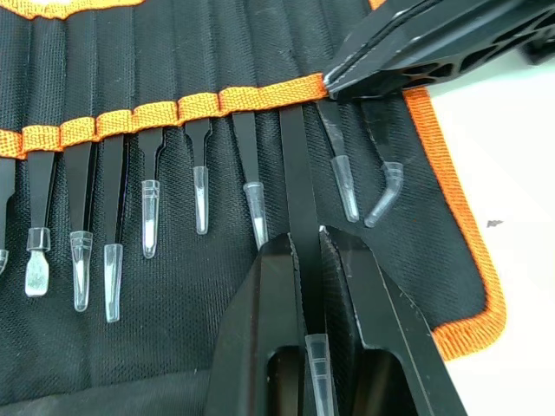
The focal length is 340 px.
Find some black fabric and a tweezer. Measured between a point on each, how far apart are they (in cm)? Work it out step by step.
Black fabric: at (165, 51), depth ≈ 13.4 cm
Tweezer: at (41, 162), depth ≈ 11.9 cm
Offset across the image ≈ 6.0 cm
Depth offset = 13.4 - 11.9 = 1.5 cm
Distance = √(offset across the image² + depth offset²) = √(6.0² + 1.5²) = 6.2 cm
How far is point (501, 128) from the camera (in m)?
0.124
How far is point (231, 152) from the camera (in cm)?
12.0
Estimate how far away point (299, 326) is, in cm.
6.1
